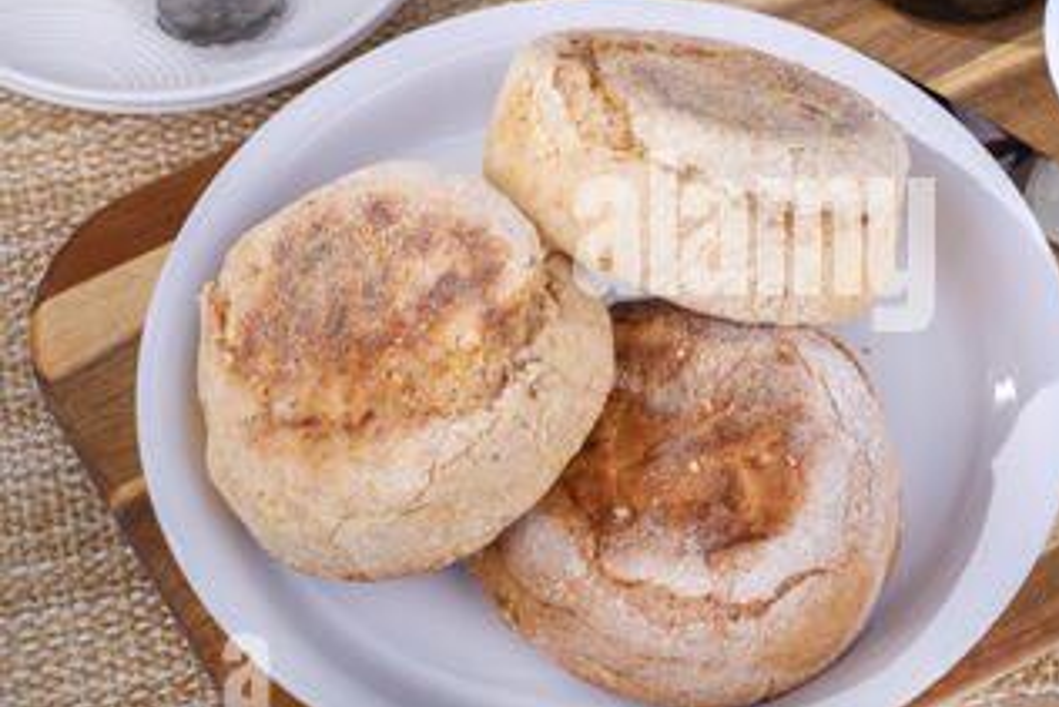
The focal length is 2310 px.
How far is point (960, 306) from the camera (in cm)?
52.9
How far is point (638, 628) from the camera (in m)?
0.47
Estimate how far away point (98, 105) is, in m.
0.54
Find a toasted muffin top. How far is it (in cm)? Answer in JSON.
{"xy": [715, 108], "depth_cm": 47.4}
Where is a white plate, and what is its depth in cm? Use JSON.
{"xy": [440, 624], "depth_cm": 49.7}
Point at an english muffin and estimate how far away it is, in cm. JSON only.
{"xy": [708, 517], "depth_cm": 47.6}
